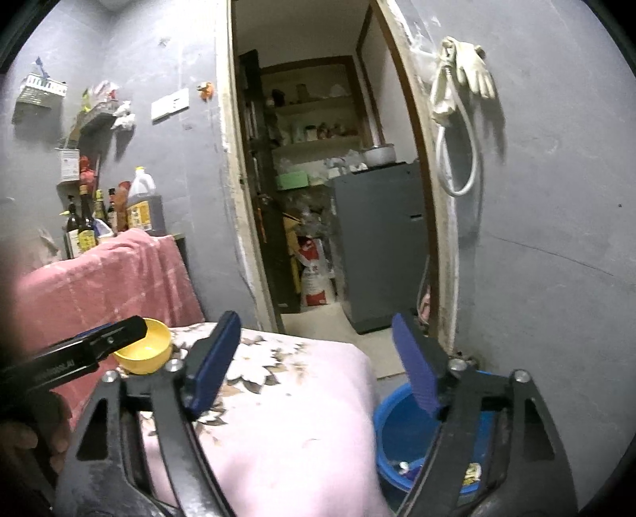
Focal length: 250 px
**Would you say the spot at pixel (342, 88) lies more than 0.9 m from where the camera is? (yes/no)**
Yes

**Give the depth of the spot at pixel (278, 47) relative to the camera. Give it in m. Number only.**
1.59

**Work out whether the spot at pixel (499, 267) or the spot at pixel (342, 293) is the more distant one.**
spot at pixel (342, 293)

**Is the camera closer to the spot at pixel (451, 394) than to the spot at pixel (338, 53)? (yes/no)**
Yes

